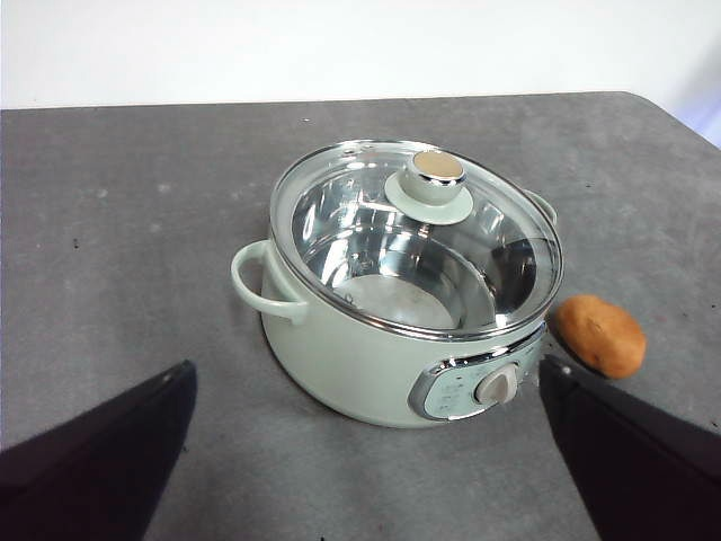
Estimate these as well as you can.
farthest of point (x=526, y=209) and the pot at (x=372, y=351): point (x=526, y=209)
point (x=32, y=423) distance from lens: 38.6 cm
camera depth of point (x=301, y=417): 42.6 cm
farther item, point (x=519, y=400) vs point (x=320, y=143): point (x=320, y=143)
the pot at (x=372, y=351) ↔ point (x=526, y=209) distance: 21.8 cm
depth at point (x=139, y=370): 43.3 cm
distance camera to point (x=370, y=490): 39.3 cm
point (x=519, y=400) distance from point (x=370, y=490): 16.8 cm
